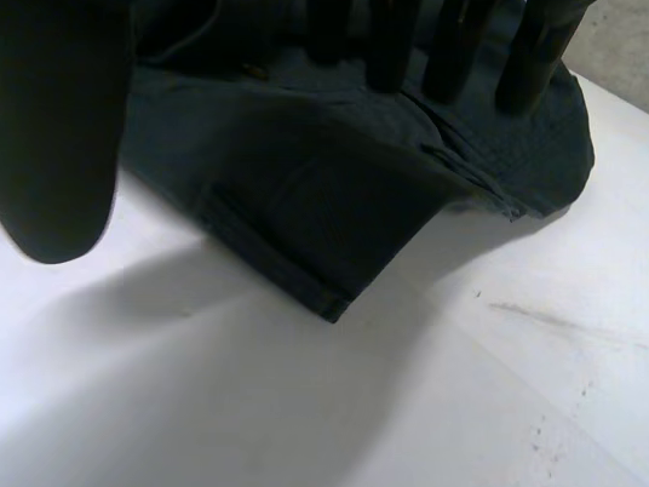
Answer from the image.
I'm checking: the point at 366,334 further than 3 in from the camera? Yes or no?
yes
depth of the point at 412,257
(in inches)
7.8 in
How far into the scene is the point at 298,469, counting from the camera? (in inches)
4.9 in
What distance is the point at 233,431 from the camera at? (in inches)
4.9 in
